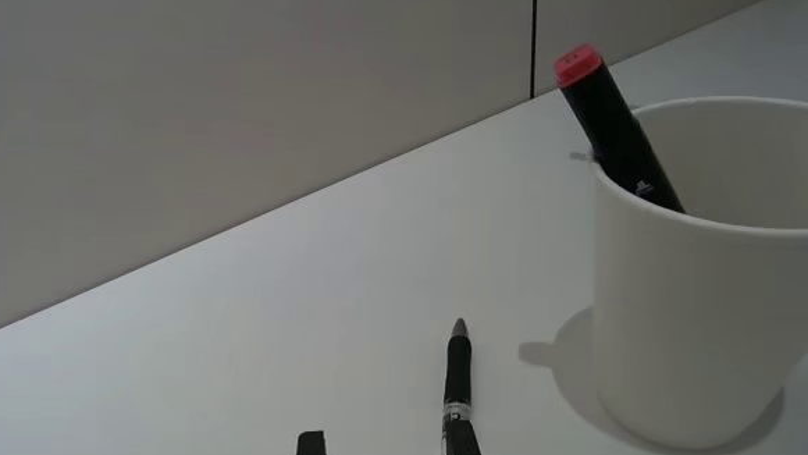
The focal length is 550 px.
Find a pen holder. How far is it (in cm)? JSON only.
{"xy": [701, 316], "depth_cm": 17.0}
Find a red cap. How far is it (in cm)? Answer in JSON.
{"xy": [583, 59], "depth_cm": 16.0}
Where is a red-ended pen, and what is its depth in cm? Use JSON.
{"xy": [623, 153], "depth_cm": 17.6}
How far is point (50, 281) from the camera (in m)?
0.348
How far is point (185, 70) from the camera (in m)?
0.336
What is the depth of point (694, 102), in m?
0.204
